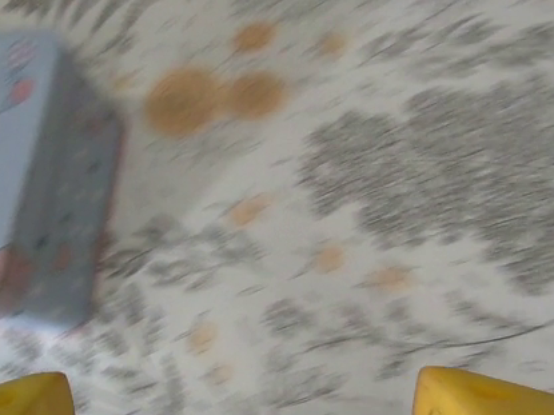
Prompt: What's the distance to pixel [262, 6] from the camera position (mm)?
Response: Its depth is about 302 mm.

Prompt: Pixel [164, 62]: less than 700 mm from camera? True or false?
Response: True.

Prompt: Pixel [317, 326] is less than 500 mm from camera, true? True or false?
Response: True.

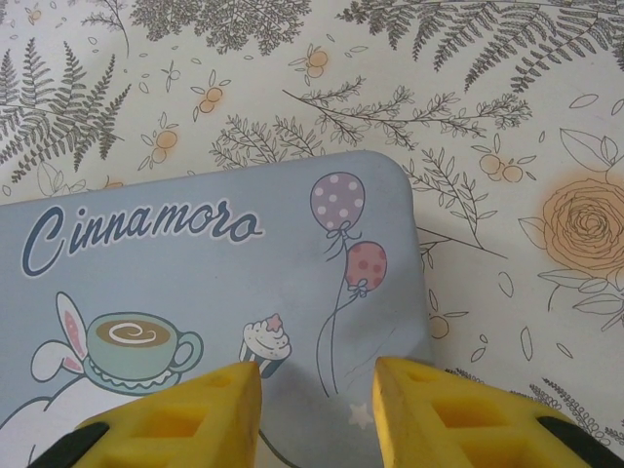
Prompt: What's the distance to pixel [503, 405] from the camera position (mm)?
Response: Its depth is about 66 mm.

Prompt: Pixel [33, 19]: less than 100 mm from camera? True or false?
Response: False.

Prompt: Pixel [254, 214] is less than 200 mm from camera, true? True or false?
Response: True.

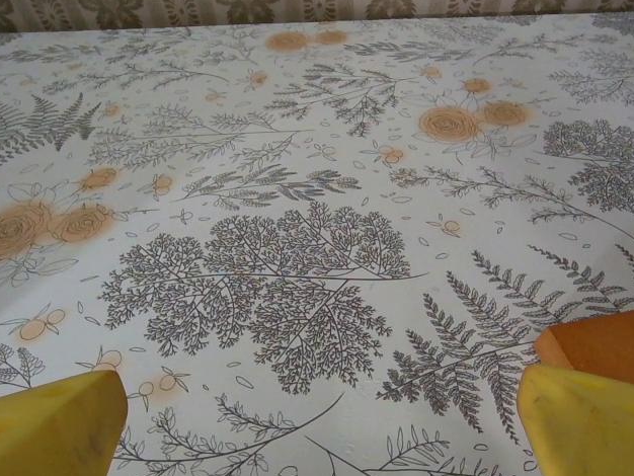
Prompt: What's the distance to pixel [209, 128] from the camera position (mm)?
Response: Its depth is about 285 mm.

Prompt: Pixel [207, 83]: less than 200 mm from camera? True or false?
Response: False.

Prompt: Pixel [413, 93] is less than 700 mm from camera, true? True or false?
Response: True.

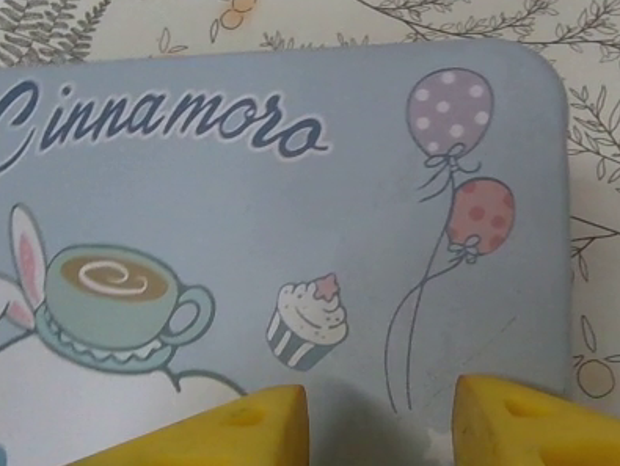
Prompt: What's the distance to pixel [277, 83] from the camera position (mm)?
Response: Its depth is about 118 mm.

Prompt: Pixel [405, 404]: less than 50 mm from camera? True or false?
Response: False.

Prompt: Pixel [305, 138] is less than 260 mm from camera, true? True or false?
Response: True.

